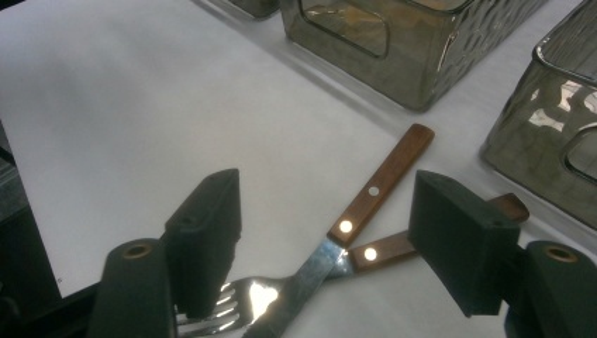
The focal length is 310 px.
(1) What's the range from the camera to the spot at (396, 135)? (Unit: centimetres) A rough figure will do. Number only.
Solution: 21
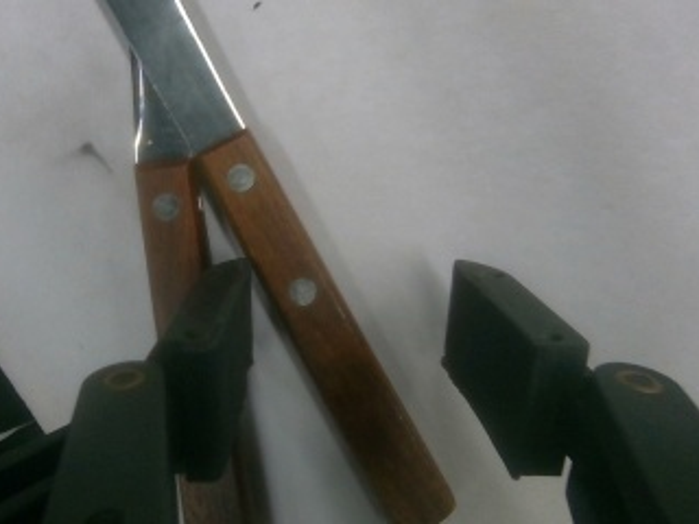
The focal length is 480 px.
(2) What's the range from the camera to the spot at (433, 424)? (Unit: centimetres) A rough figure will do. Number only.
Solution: 12
